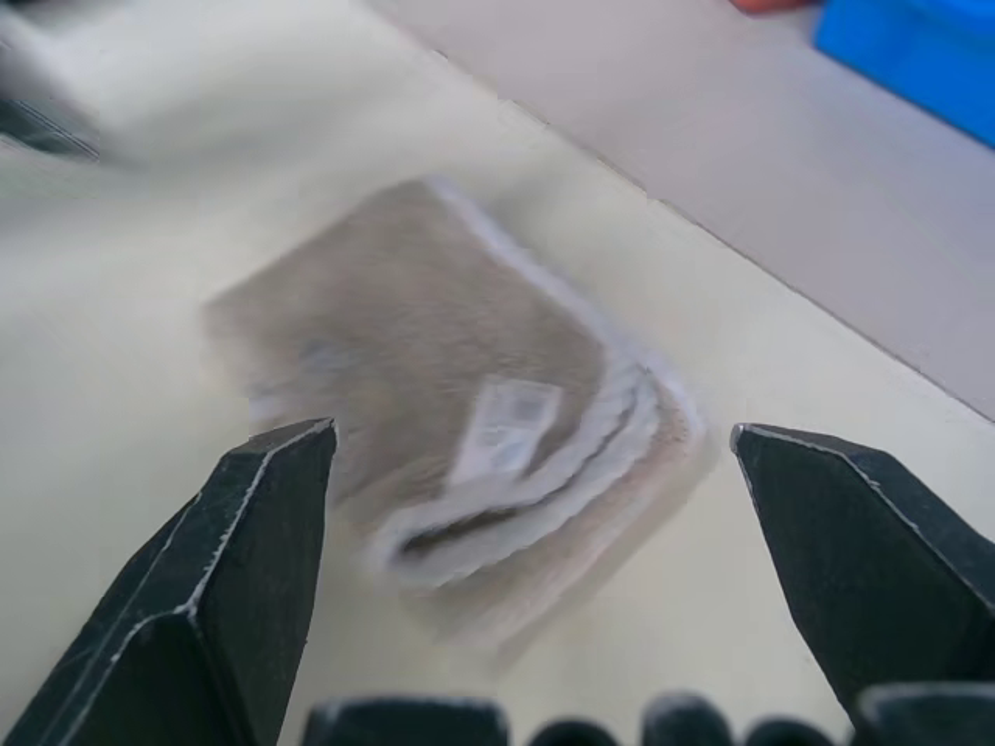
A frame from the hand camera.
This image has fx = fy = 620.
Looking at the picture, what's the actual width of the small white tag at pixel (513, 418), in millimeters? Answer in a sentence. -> The width across the small white tag at pixel (513, 418) works out to 25 millimeters.
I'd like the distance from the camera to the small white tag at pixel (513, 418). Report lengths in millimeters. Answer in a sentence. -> The range from the camera to the small white tag at pixel (513, 418) is 218 millimeters.
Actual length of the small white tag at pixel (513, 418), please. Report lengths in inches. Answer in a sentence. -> The length of the small white tag at pixel (513, 418) is about 1.5 inches.
